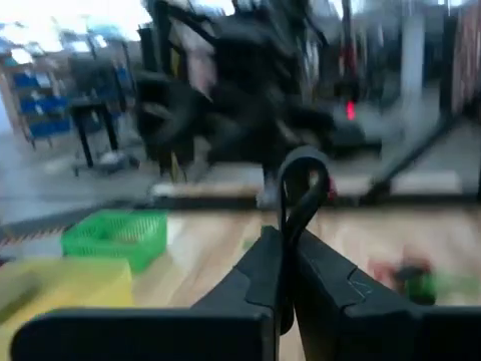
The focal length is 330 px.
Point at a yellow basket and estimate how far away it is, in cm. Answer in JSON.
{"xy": [34, 286], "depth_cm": 45.9}
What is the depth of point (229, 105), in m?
0.285
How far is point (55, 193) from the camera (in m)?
3.747
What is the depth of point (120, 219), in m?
0.605
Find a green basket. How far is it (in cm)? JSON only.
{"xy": [116, 234], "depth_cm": 60.8}
